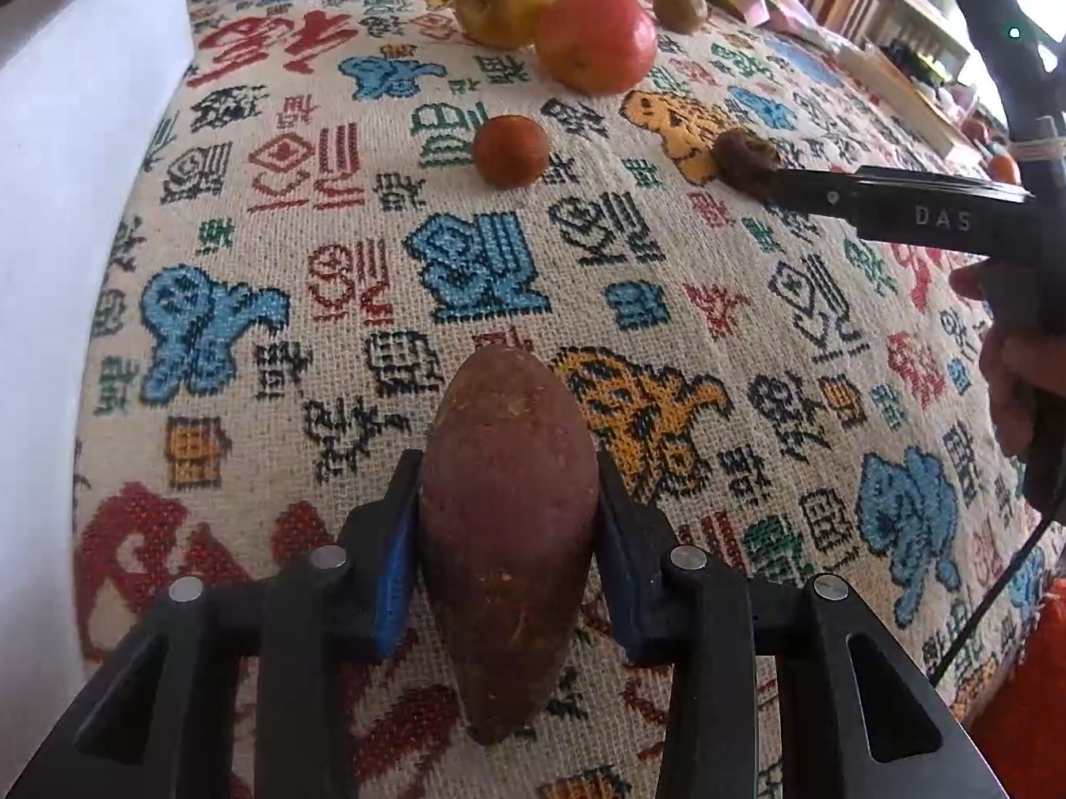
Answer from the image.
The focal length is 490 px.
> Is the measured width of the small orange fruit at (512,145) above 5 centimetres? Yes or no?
No
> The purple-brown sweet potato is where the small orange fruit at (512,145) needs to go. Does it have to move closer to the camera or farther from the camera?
Closer
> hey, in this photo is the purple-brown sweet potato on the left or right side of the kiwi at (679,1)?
Left
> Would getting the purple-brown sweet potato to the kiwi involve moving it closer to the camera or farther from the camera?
Farther
